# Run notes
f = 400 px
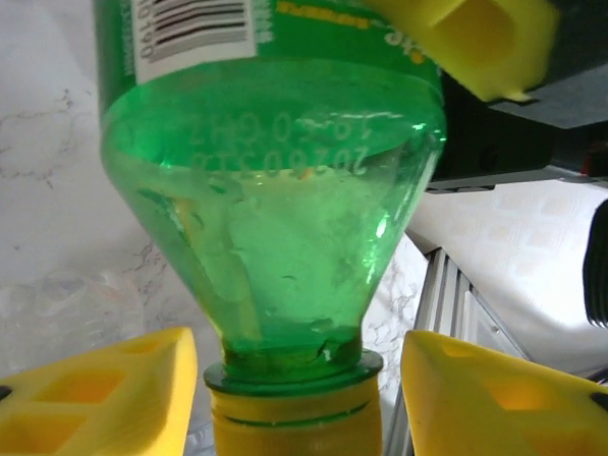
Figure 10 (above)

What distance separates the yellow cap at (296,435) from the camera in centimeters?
7 cm.

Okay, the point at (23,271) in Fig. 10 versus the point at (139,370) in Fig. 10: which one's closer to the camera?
The point at (139,370) in Fig. 10.

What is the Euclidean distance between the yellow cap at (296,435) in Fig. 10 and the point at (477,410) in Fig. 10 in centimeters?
3 cm.

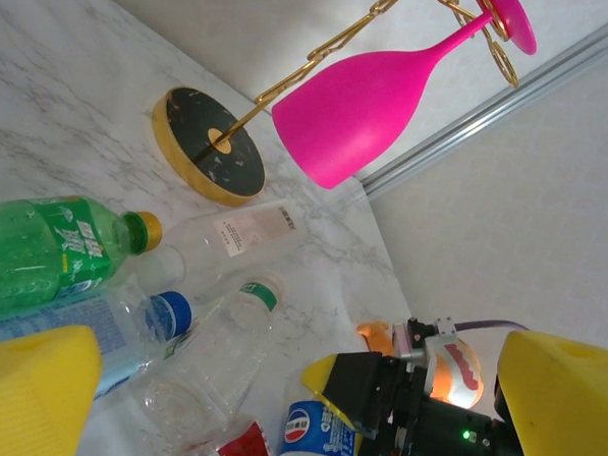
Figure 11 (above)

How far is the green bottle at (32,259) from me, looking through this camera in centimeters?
20 cm.

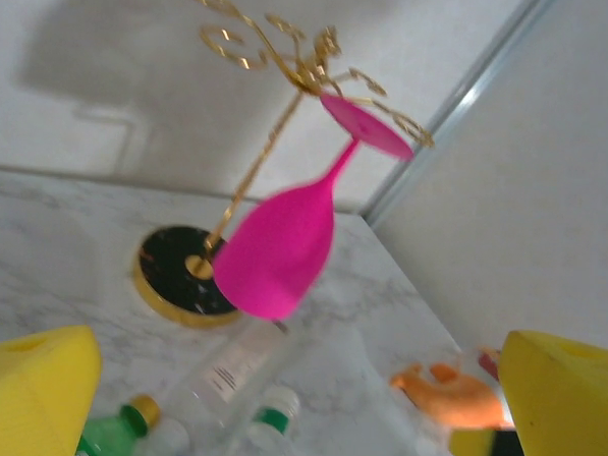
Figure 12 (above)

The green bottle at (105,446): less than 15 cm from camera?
No.

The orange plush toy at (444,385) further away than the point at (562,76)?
No.

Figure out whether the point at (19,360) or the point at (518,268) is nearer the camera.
The point at (19,360).

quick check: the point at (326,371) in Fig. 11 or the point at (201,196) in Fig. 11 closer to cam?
The point at (326,371) in Fig. 11.

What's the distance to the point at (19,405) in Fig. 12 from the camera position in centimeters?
7 cm.

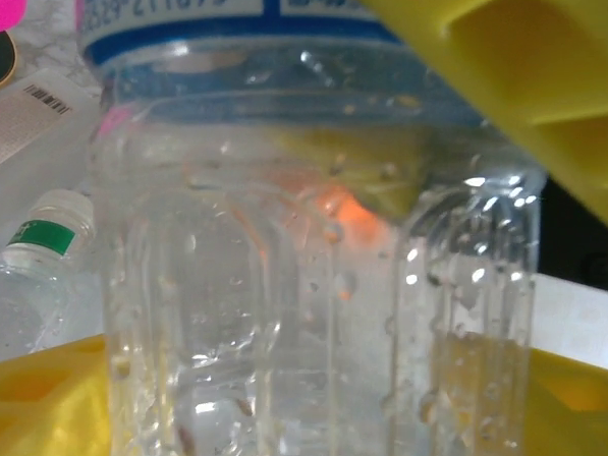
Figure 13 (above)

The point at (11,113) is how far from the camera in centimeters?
24 cm.

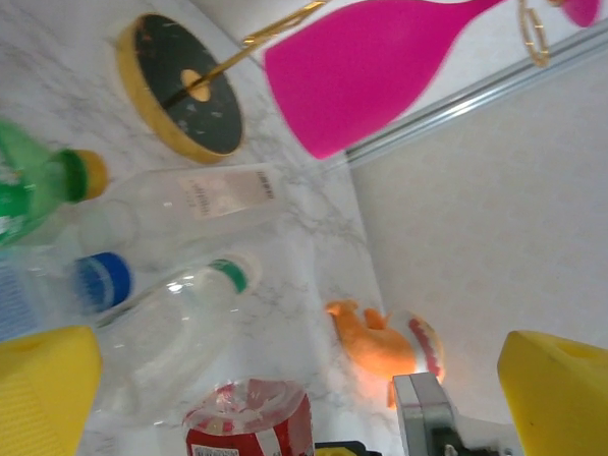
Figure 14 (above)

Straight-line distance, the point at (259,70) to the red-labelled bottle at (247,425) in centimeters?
54 cm.

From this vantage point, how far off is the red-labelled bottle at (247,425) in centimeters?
18 cm.

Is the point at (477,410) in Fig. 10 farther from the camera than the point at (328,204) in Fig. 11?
No.

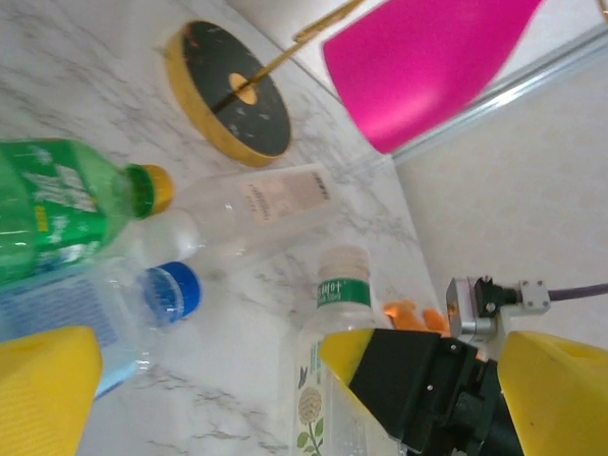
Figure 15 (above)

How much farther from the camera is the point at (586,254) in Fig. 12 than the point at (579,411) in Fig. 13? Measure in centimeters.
57 cm.

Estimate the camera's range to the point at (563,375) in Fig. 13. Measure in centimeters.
7 cm.

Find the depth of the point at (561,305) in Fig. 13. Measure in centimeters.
58 cm.

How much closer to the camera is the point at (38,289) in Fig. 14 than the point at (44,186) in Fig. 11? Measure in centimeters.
11 cm.

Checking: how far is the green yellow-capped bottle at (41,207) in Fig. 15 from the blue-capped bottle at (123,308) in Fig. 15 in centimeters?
5 cm.

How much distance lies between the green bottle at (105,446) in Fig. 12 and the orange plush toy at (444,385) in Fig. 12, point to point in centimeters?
44 cm.

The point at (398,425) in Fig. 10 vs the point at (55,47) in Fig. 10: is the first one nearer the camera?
No.

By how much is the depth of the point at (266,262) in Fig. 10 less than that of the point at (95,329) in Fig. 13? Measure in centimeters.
19 cm.

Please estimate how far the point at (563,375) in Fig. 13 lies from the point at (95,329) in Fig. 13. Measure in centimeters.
27 cm.

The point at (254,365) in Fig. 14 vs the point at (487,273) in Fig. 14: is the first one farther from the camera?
No.

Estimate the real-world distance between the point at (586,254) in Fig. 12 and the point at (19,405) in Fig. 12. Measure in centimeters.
75 cm.

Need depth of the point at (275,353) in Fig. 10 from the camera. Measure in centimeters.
7 cm.

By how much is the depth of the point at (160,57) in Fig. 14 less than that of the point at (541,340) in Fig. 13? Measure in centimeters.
24 cm.

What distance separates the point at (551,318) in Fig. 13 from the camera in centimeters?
59 cm.

